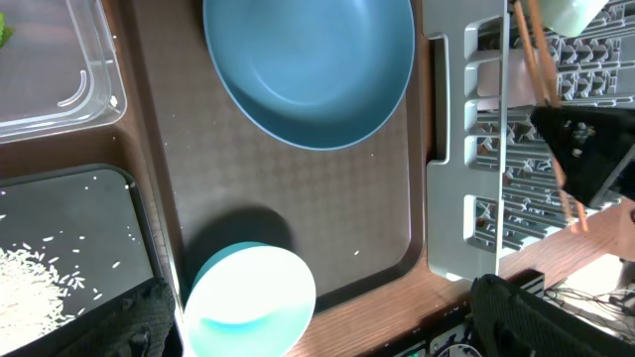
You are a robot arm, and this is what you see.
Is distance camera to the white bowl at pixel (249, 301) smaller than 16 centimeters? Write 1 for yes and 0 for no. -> 0
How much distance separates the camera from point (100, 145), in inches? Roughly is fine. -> I'd say 10 inches.
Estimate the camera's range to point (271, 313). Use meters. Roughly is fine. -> 0.34 meters or so.
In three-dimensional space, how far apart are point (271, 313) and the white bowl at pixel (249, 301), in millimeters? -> About 28 millimeters apart.
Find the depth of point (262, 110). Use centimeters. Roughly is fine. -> It's roughly 30 centimeters from the lens.
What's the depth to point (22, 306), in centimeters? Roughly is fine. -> That's 25 centimeters.
